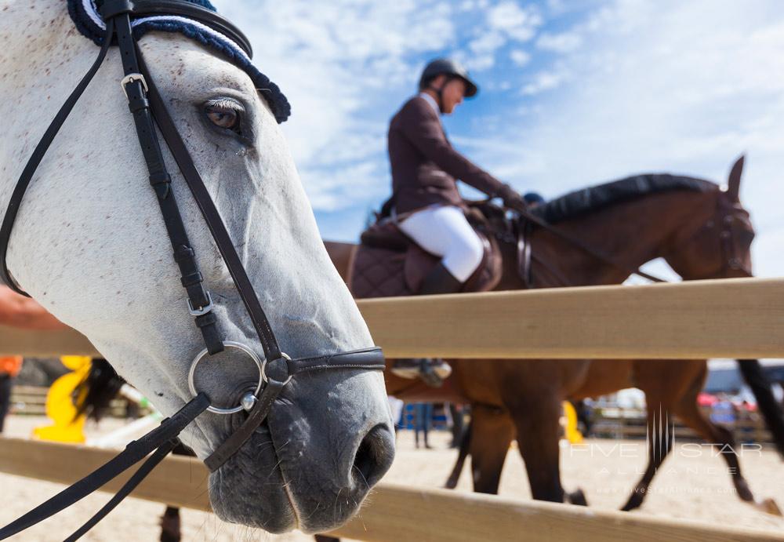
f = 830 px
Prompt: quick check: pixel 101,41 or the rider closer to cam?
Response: Pixel 101,41

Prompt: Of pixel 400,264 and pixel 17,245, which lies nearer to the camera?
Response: Pixel 17,245

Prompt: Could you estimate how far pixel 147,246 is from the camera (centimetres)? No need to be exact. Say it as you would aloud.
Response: One hundred eighty-four centimetres

